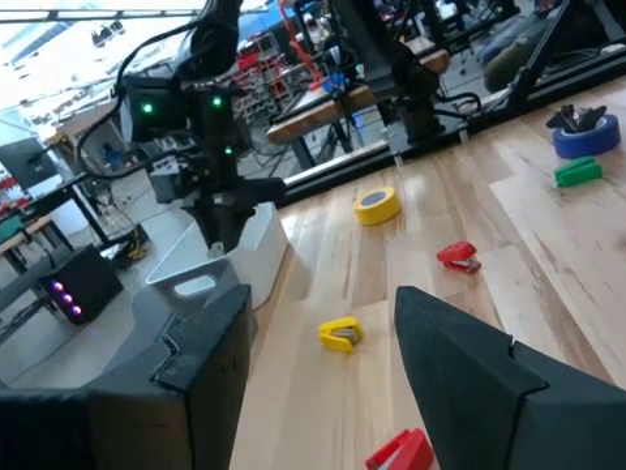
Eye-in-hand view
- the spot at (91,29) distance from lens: 181.3 inches.
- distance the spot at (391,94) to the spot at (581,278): 17.3 inches.
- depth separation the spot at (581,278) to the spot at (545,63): 12.1 inches.
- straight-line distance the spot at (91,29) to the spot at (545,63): 208.0 inches.
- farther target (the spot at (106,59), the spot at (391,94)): The spot at (106,59).
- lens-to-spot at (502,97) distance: 28.0 inches.
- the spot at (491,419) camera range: 2.7 inches.
